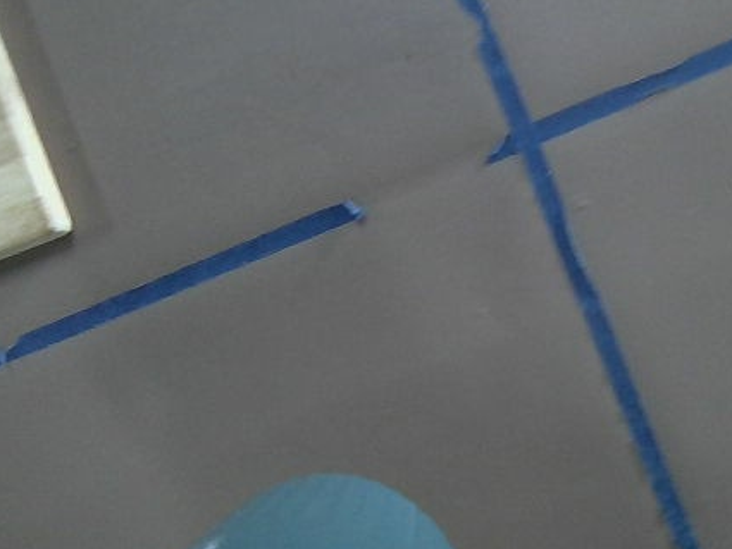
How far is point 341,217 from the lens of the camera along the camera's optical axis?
36.5 centimetres

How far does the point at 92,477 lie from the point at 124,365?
0.191 feet

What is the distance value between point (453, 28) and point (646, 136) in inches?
3.79

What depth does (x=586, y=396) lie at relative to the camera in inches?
13.82

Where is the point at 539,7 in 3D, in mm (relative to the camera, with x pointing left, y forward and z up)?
(-75, 346, 115)

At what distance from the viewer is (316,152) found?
0.365 meters

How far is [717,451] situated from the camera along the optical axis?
34.3 cm

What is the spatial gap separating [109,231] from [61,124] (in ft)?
0.177

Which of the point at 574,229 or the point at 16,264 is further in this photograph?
the point at 16,264

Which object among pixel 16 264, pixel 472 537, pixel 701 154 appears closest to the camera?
pixel 701 154

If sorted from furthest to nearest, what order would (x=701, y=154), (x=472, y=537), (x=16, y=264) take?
(x=16, y=264)
(x=472, y=537)
(x=701, y=154)

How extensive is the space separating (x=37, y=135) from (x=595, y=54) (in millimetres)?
256

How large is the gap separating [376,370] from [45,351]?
0.160 metres

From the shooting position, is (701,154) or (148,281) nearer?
(701,154)

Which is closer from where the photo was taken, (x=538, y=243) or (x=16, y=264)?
(x=538, y=243)

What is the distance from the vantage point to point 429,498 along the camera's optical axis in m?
0.365

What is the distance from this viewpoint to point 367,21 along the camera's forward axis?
35.9 cm

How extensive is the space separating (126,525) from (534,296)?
0.225 m

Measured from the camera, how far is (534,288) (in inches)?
13.88

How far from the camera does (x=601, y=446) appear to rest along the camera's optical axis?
35.1cm

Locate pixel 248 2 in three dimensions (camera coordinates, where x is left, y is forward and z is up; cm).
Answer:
(5.2, 36.7, 12.2)

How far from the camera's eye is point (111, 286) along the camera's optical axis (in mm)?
383

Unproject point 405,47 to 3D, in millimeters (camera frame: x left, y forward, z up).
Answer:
(-18, 356, 100)
